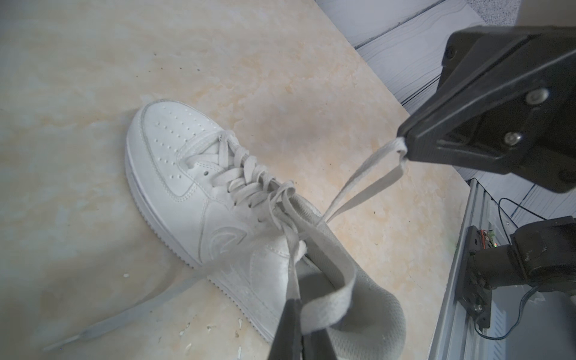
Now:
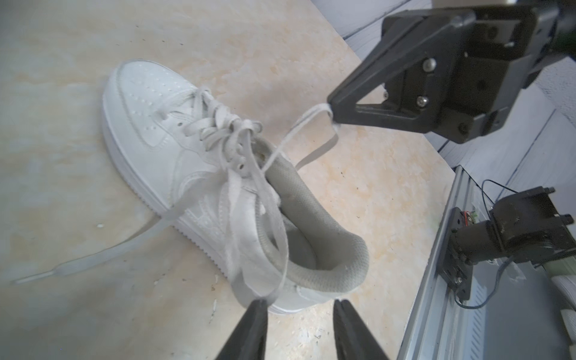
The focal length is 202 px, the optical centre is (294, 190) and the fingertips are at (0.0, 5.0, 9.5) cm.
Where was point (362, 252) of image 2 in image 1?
[399, 317]
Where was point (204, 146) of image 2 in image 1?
[232, 199]
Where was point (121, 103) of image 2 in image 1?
[145, 149]
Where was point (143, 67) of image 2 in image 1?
[166, 108]
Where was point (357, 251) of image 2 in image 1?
[393, 315]
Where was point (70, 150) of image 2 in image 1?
[95, 195]
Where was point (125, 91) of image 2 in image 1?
[150, 136]
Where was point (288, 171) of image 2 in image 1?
[317, 225]
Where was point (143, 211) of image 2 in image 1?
[167, 255]
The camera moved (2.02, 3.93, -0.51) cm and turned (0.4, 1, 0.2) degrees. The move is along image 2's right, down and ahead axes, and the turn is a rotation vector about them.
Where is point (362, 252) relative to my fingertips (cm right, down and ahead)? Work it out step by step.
In image 1: (399, 317)
Lens distortion: small
Without the rotation = (399, 317) rotated by (-0.4, -1, -0.2) degrees = (395, 317)
Shift in y = 317 - 252 = 65 px
Pixels from centre = 317 - 190 = 127 px
Depth = (focal length * move down - pixels from centre * move ahead) / shift = (202 * 3.93 - 127 * (-0.51)) / 65 = (793.86 - (-64.77)) / 65 = 858.63 / 65 = 13.2 cm
Right of the camera: about 4.4 cm
Down from the camera: about 3.8 cm
Offset = (right, down, depth) - fingertips = (4.4, 3.8, 13.2) - (0.0, 5.0, 9.5) = (4.4, -1.2, 3.7) cm
If I closed now, would that point be between the fingertips? no
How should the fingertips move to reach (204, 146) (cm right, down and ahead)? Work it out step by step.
In image 1: (232, 199)
Lens distortion: small
Without the rotation = (232, 199) rotated by (-0.4, -1, -0.2) degrees = (228, 201)
Shift in y = 201 - 146 = 55 px
Pixels from centre = 201 - 190 = 11 px
Depth = (focal length * move down - pixels from centre * move ahead) / shift = (202 * 3.93 - 11 * (-0.51)) / 55 = (793.86 - (-5.61)) / 55 = 799.47 / 55 = 14.5 cm
Right of the camera: about -6.5 cm
Down from the camera: about -3.0 cm
Offset = (right, down, depth) - fingertips = (-6.5, -3.0, 14.5) - (0.0, 5.0, 9.5) = (-6.5, -8.0, 5.0) cm
If I closed now, would that point be between the fingertips? no
